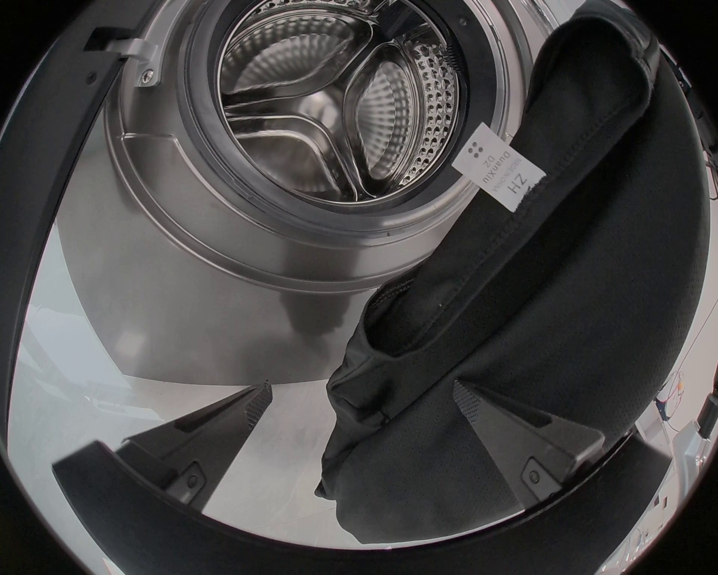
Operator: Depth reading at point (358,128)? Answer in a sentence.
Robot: The z-distance from the camera to point (358,128) is 34.9 cm.
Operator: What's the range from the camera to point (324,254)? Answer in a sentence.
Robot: The z-distance from the camera to point (324,254) is 19.5 cm.
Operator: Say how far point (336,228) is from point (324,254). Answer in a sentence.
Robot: The Euclidean distance from point (336,228) to point (324,254) measures 3.0 cm.
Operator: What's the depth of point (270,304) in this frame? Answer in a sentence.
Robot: The distance between the lens and point (270,304) is 20.1 cm.
